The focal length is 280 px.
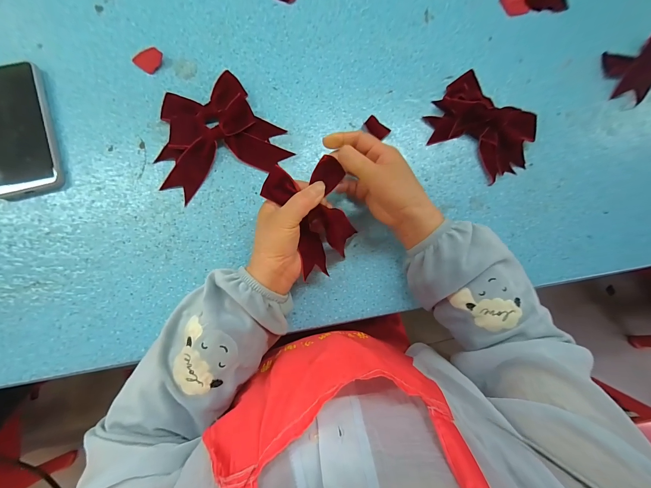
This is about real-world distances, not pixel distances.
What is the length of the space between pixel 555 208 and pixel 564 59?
228 mm

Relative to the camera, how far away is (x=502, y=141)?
37.7 cm

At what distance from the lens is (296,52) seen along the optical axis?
39.1 centimetres

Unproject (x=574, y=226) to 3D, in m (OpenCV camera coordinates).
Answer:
(0.350, -0.024, 0.394)

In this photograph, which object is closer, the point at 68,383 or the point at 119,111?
the point at 119,111

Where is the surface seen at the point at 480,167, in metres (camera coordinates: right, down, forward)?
(0.216, -0.107, 0.391)

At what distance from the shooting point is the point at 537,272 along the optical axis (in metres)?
0.38

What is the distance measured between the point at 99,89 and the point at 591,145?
68.0 centimetres

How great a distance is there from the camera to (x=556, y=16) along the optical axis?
42.6 centimetres

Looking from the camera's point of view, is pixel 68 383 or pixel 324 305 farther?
pixel 68 383

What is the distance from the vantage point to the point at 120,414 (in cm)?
25.6

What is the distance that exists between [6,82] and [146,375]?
0.40 m

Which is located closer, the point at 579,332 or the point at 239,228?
the point at 239,228

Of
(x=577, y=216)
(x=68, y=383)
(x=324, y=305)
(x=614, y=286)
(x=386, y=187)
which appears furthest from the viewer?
(x=614, y=286)

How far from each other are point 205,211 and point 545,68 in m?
0.53

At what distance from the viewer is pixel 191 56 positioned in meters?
0.38

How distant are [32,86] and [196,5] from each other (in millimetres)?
230

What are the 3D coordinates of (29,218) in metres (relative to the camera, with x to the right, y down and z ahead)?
(-0.360, -0.031, 0.340)

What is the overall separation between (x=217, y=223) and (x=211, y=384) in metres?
0.18

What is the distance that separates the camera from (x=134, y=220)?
0.35 metres

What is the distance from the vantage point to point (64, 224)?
1.124 feet

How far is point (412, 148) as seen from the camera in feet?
1.27

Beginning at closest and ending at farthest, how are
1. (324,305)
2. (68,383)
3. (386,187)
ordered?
(386,187) → (324,305) → (68,383)
